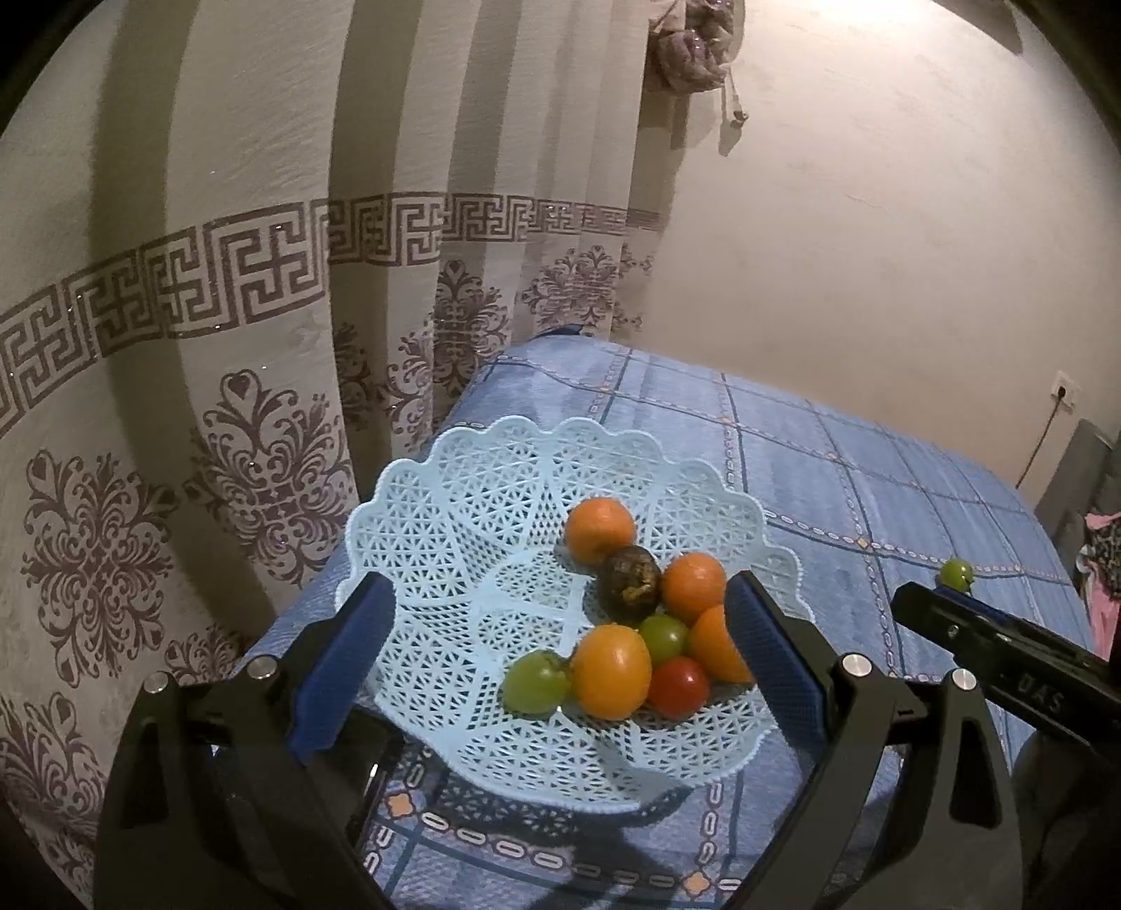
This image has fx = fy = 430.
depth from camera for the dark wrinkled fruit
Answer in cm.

20.2 centimetres

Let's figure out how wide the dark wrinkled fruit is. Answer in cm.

3.6 centimetres

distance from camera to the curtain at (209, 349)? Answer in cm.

13.8 centimetres

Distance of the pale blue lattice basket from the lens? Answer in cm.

23.1 centimetres

